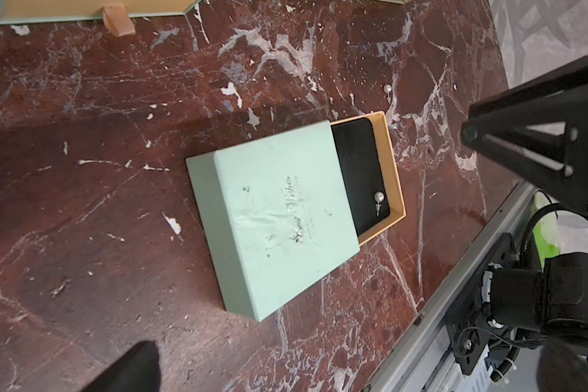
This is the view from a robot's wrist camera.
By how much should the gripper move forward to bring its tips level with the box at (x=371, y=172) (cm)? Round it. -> It's 22 cm.
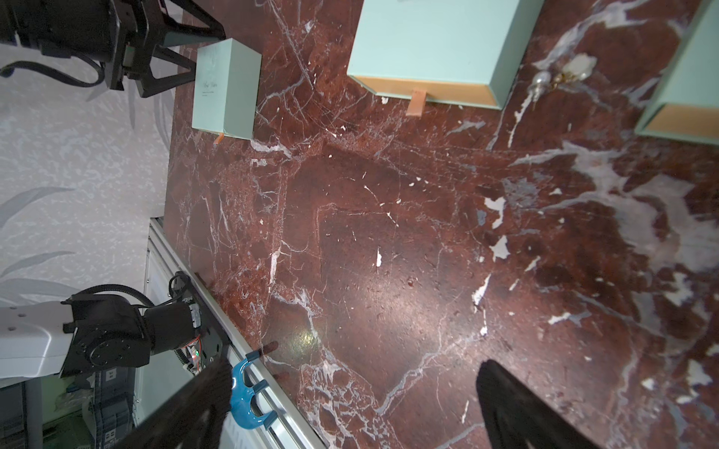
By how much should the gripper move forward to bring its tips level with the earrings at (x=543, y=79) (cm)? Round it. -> It's 8 cm.
